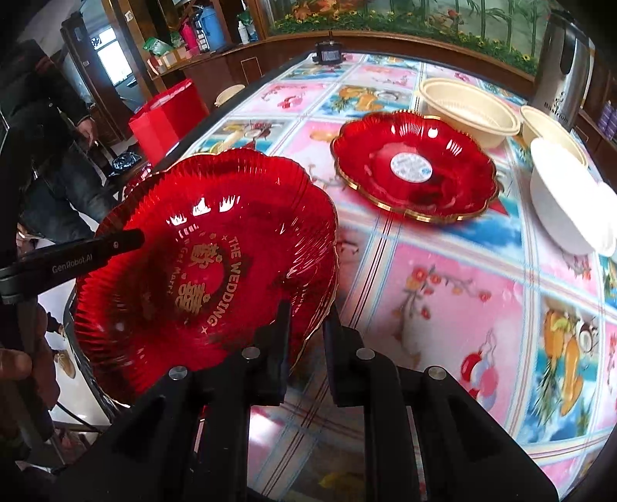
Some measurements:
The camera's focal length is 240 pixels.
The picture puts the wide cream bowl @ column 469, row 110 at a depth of 249 millimetres.
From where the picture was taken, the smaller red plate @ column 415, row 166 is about 212 millimetres away.
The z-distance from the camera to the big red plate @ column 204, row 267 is 177 millimetres.
